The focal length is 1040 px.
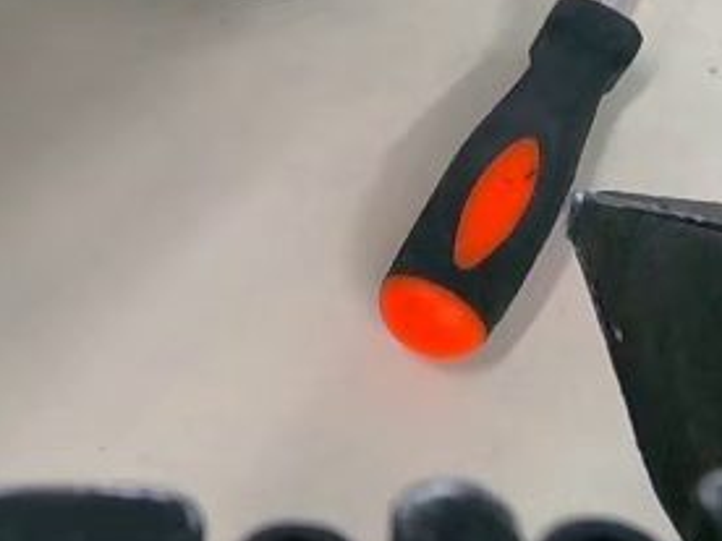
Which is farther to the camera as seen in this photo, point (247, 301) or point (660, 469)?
point (247, 301)

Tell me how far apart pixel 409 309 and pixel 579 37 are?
9.1 centimetres

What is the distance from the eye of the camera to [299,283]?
25.8 cm

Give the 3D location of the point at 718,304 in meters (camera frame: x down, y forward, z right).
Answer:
(0.002, 0.084, 0.027)

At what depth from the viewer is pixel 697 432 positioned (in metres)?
0.089

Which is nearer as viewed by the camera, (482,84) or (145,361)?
(145,361)

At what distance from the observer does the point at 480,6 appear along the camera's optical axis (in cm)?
30.5

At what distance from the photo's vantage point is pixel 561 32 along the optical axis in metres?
0.283

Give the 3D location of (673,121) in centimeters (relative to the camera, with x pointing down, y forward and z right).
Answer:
(-4.1, 29.7, 8.4)

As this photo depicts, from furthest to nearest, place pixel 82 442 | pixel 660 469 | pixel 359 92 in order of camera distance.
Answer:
1. pixel 359 92
2. pixel 82 442
3. pixel 660 469

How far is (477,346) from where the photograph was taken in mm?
246

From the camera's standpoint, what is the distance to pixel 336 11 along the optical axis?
295mm

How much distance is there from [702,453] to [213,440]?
0.164m

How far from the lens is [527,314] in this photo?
266 millimetres

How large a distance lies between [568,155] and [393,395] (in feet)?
0.245

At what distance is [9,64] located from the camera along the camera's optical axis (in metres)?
0.268

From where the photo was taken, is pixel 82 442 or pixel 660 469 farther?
pixel 82 442

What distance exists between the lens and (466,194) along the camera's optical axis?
255 millimetres

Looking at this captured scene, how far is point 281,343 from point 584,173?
3.78 inches

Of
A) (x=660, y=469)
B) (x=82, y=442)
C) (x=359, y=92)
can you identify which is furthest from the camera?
(x=359, y=92)

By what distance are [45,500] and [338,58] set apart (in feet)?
0.804

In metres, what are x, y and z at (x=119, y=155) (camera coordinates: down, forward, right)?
(-0.030, 0.263, -0.063)

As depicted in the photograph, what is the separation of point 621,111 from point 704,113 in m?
0.023
